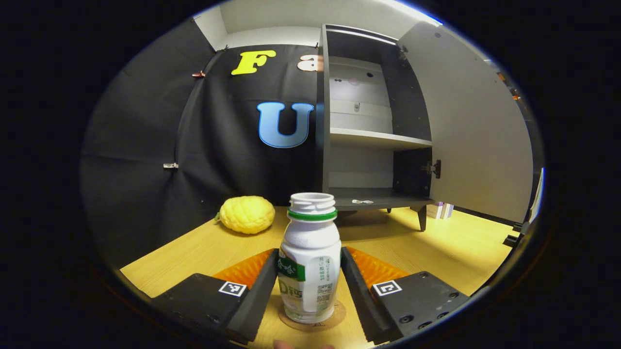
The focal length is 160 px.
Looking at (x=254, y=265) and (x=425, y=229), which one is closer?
(x=254, y=265)

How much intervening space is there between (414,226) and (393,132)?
0.50 meters

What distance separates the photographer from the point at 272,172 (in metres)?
0.81

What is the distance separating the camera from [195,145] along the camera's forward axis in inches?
28.27

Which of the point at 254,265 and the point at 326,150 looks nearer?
the point at 254,265

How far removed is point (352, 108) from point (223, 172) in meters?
0.78

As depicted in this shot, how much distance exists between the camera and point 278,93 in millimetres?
784

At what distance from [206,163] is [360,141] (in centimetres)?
81.5

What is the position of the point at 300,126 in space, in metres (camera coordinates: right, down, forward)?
(-0.048, -0.311, 0.806)

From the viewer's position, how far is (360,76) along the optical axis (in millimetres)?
635

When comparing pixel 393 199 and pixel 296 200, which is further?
pixel 393 199

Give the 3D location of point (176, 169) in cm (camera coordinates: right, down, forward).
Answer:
(-75.6, -4.2, 64.2)

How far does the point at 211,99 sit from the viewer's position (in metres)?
0.71

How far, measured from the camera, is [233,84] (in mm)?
732

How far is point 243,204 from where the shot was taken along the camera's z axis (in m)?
0.44

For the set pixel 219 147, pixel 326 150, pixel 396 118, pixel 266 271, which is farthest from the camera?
pixel 219 147

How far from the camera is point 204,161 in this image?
29.55 inches

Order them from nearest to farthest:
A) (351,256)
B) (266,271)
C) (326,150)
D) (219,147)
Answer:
(266,271) < (351,256) < (326,150) < (219,147)

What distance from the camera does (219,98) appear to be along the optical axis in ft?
2.38

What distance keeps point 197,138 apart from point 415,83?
1140 mm

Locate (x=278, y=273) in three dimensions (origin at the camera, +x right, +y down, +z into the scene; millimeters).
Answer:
(-28, 101, 115)

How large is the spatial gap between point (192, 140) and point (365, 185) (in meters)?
0.98

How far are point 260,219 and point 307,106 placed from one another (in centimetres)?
71.4
